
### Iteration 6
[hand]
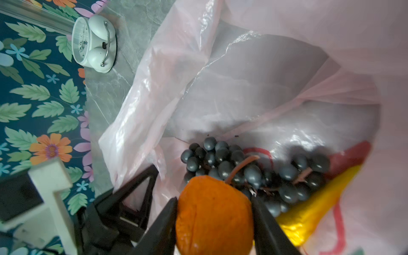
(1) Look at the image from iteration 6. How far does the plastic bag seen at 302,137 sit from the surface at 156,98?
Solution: 16.7 cm

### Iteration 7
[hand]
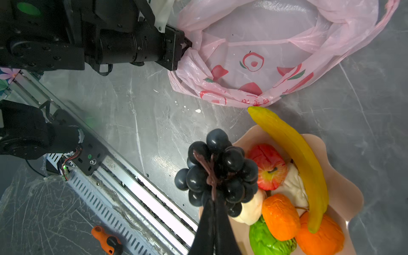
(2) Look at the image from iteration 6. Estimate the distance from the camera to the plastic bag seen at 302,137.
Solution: 17.1 cm
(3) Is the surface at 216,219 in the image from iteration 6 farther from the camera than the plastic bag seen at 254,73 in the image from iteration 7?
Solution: nope
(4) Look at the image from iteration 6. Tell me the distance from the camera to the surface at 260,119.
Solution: 19.3 cm
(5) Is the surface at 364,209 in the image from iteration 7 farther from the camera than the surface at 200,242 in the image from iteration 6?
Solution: yep
